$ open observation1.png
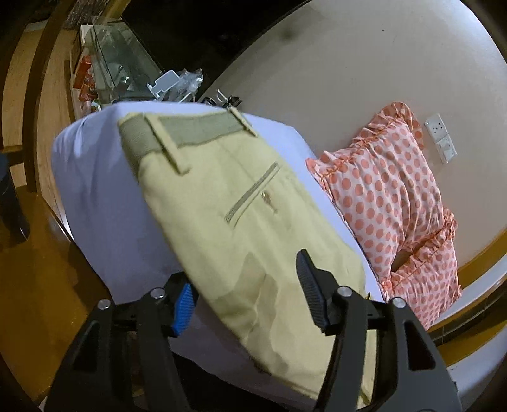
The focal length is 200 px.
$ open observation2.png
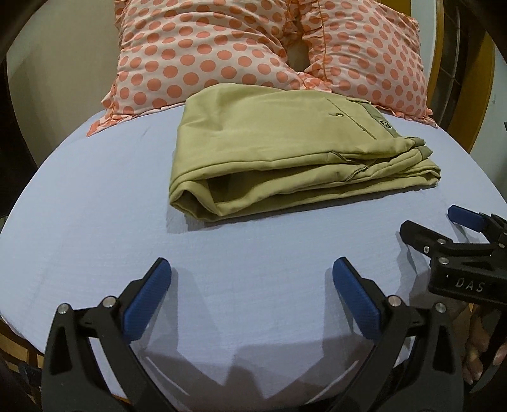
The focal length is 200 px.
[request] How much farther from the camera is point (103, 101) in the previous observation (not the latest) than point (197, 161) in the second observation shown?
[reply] 33.7 centimeters
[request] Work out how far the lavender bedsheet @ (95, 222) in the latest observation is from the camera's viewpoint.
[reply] 12.9 centimeters
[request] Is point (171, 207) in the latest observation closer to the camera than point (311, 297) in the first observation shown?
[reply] No
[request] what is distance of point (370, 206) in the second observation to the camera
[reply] 14.6 centimeters
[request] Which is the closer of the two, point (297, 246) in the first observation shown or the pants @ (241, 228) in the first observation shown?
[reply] The pants @ (241, 228) in the first observation shown
